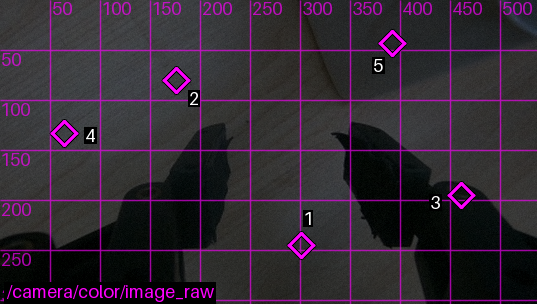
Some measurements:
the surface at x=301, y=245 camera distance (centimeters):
17.5
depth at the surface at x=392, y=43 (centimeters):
10.6
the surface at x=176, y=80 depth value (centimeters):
16.9
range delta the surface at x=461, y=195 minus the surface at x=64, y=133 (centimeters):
-9.1
